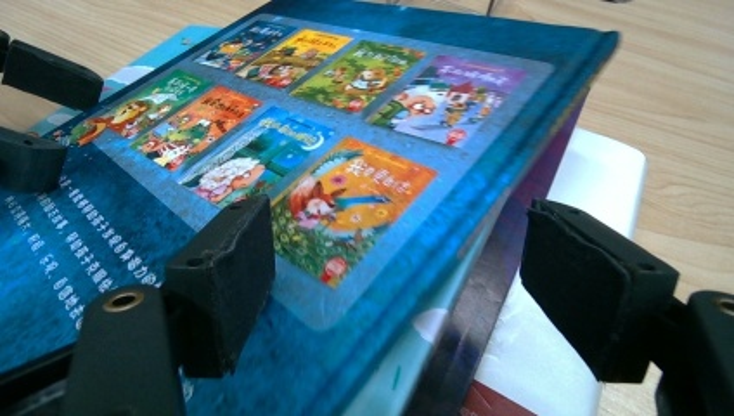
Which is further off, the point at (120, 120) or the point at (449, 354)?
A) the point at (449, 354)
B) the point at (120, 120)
B
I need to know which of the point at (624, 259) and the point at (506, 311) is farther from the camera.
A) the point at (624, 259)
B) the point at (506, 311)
B
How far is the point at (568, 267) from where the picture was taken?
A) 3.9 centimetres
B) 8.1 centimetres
B
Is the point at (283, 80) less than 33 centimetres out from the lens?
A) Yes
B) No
A
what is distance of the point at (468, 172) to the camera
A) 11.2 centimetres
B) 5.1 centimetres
A
